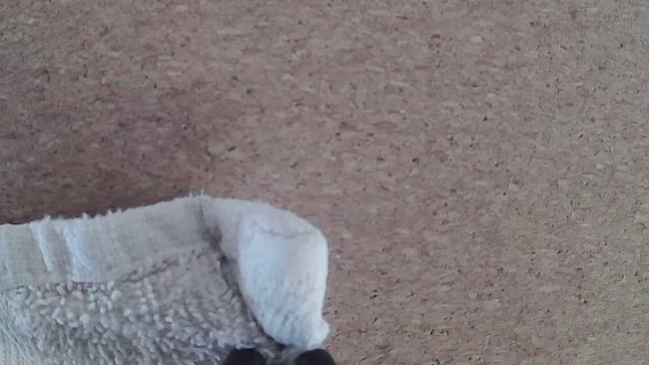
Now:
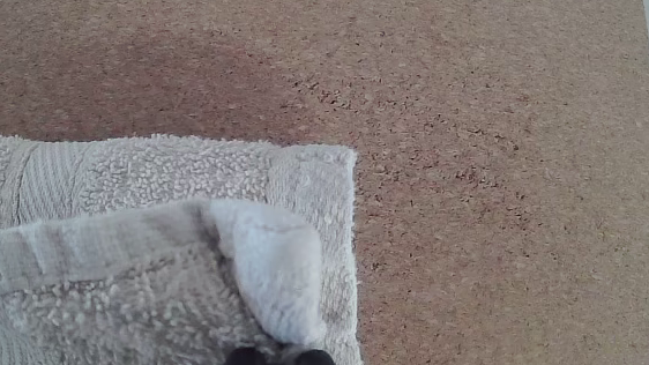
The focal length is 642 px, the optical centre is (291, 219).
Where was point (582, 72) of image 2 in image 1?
out of view
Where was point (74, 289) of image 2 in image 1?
moved
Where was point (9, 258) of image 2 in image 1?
moved
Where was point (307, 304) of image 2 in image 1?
moved
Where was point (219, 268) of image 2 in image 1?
moved
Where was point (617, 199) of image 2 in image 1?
out of view
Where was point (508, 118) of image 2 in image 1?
out of view
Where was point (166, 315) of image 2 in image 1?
moved
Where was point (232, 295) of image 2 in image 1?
moved
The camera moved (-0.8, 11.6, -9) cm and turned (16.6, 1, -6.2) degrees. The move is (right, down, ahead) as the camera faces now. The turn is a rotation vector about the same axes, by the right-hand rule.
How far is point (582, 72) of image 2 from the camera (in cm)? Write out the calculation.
In image 1: out of view, so can't triangulate
Estimated depth: about 19.2 cm
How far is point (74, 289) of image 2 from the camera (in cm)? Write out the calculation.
In image 1: it moved, so can't triangulate
Estimated depth: about 10.4 cm
